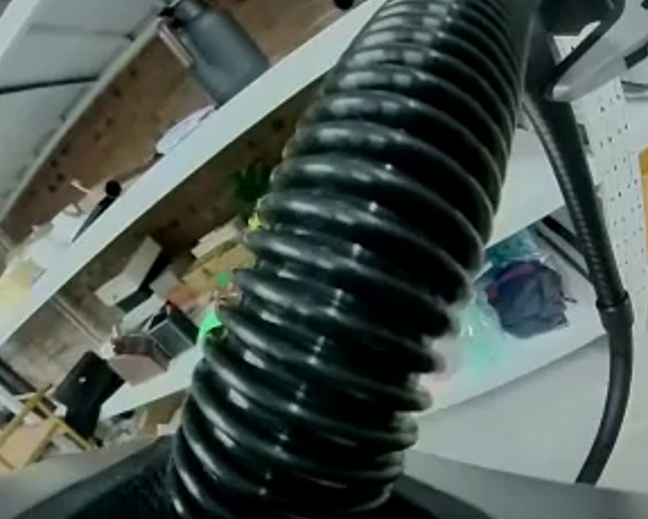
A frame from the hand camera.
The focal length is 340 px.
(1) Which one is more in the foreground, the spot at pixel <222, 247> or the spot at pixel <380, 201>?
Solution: the spot at pixel <380, 201>
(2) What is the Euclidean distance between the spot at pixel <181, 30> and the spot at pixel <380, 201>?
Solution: 65.4 centimeters
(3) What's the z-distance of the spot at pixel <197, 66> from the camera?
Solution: 53.9 centimeters
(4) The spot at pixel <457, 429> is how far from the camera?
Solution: 94.1 centimeters
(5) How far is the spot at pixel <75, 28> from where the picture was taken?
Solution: 58.4 centimeters
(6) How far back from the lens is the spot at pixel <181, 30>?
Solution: 51.6 centimeters
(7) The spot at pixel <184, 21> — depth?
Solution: 51.3 centimeters
